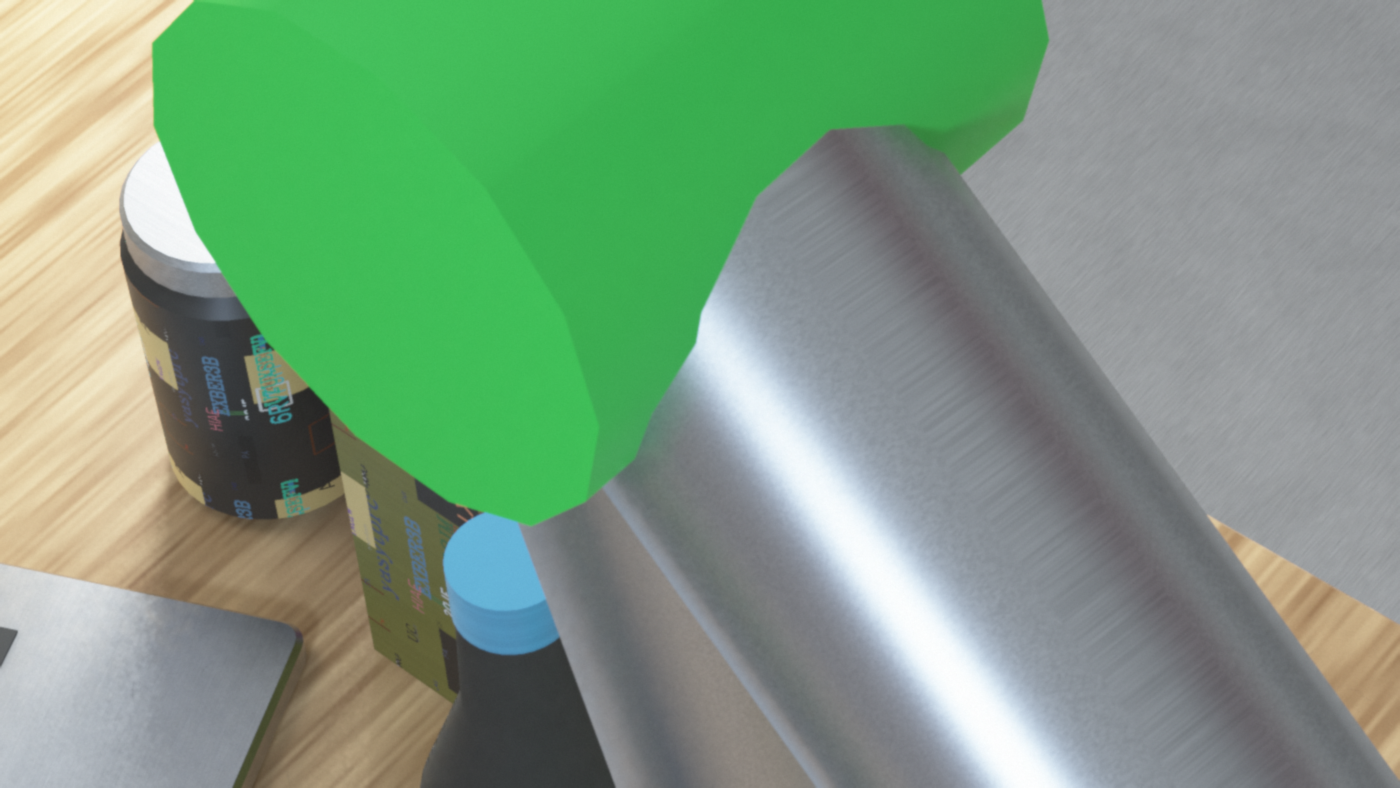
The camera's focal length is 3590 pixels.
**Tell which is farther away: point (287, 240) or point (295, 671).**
point (295, 671)

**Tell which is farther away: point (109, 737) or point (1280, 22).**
point (1280, 22)

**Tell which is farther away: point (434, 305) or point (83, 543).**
point (83, 543)

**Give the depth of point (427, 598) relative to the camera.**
105.0 centimeters

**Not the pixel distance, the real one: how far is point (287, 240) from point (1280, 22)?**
187.2 centimeters

